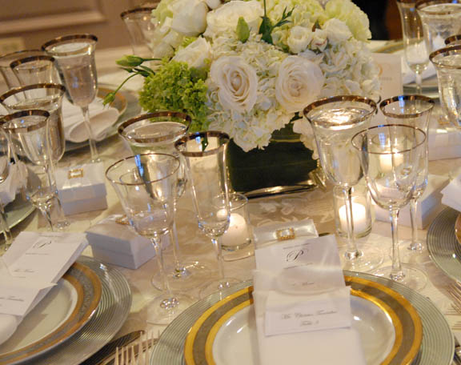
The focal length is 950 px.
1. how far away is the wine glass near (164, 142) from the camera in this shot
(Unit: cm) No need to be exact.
95cm
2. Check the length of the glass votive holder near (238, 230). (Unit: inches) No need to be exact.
3in
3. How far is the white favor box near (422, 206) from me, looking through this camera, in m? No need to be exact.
1.00m
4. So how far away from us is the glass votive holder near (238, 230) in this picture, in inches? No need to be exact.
40in
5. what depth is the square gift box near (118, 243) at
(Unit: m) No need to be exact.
1.00m
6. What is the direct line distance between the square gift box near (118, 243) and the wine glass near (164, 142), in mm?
127mm
